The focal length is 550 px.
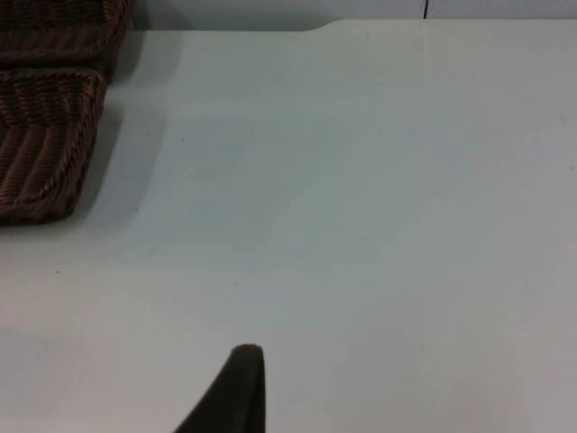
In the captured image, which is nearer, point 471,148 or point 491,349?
point 491,349

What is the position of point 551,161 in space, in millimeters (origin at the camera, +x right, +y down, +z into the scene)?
(257, -70, 540)

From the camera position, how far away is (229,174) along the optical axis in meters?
0.56

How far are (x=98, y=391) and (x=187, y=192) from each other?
8.21 inches

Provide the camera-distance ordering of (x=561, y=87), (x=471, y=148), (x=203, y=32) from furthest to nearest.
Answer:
(x=203, y=32)
(x=561, y=87)
(x=471, y=148)

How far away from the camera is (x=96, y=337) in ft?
1.46

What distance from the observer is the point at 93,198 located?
21.47 inches

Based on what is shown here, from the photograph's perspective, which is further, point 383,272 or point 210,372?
point 383,272

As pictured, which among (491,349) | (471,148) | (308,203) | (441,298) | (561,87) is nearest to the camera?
(491,349)

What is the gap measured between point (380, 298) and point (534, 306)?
11.9 centimetres

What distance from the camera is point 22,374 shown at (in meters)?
0.43

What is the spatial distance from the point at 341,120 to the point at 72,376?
36.7cm

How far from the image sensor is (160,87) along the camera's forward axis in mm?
657

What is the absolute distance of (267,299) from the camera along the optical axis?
45.6 cm

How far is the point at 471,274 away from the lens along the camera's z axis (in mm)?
460

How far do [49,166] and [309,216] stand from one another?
27.1 cm

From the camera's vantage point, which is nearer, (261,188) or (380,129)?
(261,188)

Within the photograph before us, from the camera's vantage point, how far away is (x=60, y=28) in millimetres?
725

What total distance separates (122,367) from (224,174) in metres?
0.22

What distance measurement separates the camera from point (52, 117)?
597 mm

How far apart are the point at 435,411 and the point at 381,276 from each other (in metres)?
0.12

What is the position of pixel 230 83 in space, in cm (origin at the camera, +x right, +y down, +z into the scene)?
(-6.8, -17.7, 65.5)

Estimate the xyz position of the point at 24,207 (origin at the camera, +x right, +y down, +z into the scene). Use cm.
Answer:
(-22.2, -2.1, 46.9)
